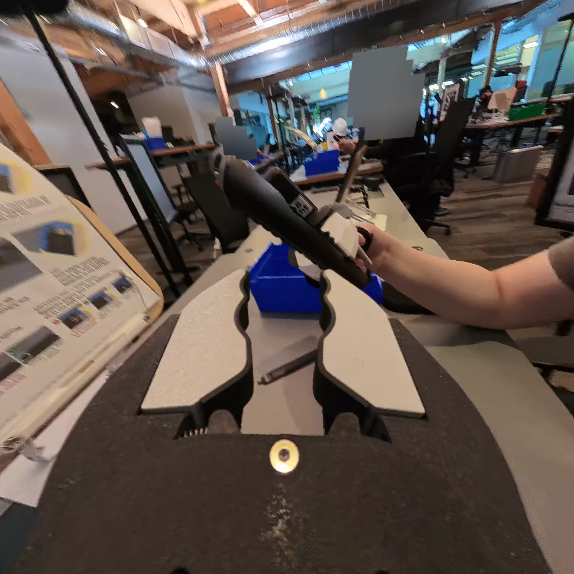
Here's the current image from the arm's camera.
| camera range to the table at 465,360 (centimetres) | 38 |
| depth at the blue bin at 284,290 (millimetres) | 531 |
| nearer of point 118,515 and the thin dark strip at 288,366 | point 118,515 |
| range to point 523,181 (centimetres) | 329 |
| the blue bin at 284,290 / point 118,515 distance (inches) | 19 |
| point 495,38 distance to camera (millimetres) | 4601 |
